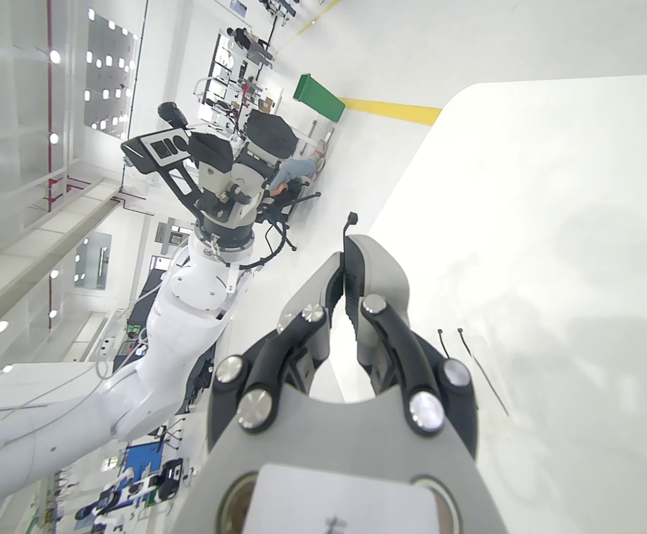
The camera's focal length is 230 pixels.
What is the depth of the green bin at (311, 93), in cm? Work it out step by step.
Real span ≈ 48.7 cm
Opposite edges: (298, 84), (342, 110)
Span in the image = √((342 − 298)² + (110 − 84)²) = 51 px
Depth = focal length × real span / span in the image = 230 × 48.7 / 51 = 219.6 cm
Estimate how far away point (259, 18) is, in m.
5.831
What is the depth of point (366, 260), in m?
0.103
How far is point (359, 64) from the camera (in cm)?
233.4
